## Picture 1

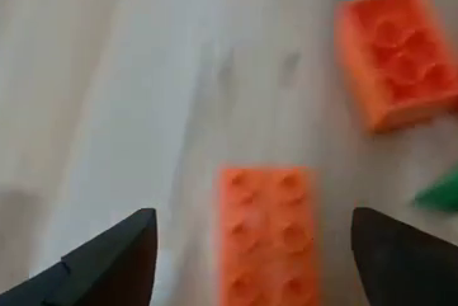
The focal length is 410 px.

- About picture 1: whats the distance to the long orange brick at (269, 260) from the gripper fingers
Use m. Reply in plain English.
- 0.023 m.
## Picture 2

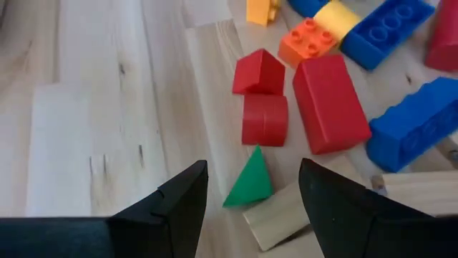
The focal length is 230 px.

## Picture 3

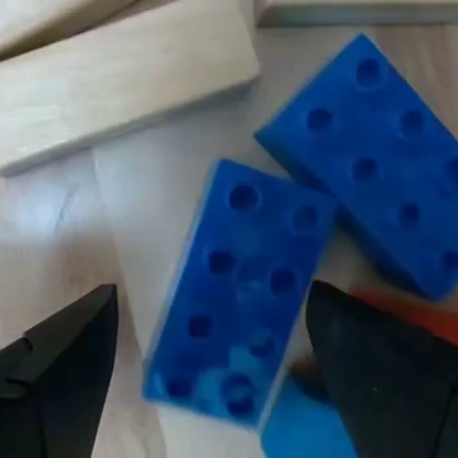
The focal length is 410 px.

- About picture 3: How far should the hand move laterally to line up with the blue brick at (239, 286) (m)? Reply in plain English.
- Maybe 0.006 m to the right.
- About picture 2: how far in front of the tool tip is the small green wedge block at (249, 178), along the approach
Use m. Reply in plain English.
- About 0.016 m, forward only.
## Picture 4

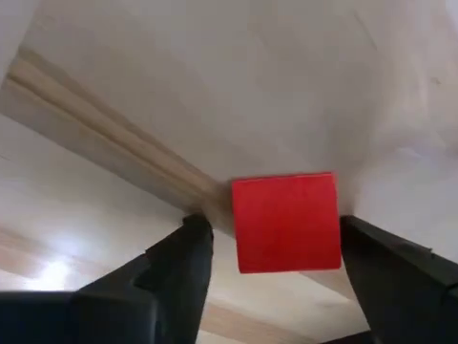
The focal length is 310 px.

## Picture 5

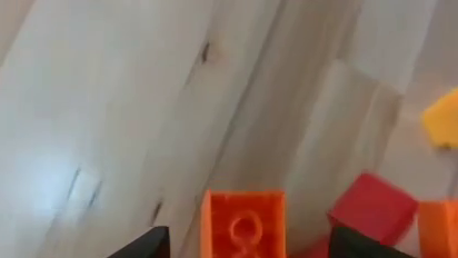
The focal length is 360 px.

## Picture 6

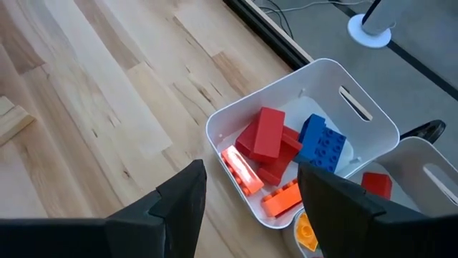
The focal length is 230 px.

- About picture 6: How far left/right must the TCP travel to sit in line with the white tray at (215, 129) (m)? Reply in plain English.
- Approximately 0.031 m to the left.
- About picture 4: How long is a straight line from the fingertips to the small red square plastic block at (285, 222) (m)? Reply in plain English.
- 0.019 m, roughly.
